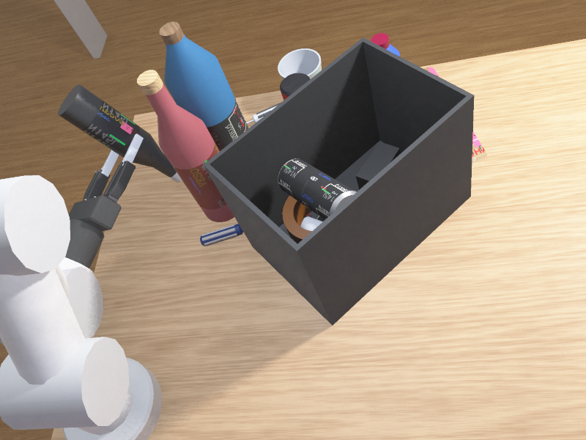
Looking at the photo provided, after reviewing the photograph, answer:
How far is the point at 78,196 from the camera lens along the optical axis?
2.03 m

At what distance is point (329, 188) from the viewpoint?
2.353 feet

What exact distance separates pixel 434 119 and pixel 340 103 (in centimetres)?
14.4

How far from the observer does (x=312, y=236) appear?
2.067ft

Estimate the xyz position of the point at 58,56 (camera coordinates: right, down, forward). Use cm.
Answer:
(-110.9, -77.0, 258.9)

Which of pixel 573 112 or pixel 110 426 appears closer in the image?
pixel 110 426

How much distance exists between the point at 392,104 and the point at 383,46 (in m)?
0.13

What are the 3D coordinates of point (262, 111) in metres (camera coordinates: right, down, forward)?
(-0.059, -0.210, 1.057)

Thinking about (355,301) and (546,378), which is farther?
(355,301)

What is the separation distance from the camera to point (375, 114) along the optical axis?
0.91 meters

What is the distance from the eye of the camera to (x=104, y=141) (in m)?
0.91

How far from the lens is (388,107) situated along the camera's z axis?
86.4 cm

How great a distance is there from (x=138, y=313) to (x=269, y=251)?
26.8 cm

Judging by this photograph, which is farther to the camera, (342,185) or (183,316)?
(183,316)

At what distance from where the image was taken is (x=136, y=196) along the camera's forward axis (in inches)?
41.08

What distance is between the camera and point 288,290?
0.85 meters

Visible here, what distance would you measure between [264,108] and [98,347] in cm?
58.7
